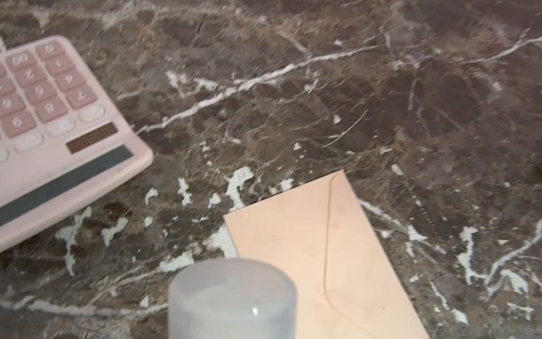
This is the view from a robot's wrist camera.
Can you tell if point column 131, row 74 is closer to the camera than point column 278, row 94?
A: Yes
B: No
A

Judging from the image, how far is point column 317, row 105 from point column 97, row 101?
A: 18.8 cm
B: 9.9 cm
A

Work out how far point column 97, row 101 is from the camera's viewpoint.
A: 14.8 cm
B: 21.2 cm
B

Is point column 397, row 78 nearer the camera than point column 317, row 105, or is it the reverse?
A: point column 317, row 105
B: point column 397, row 78
A

between point column 71, row 322 and point column 104, row 22 which is further from camera
A: point column 71, row 322
B: point column 104, row 22
B

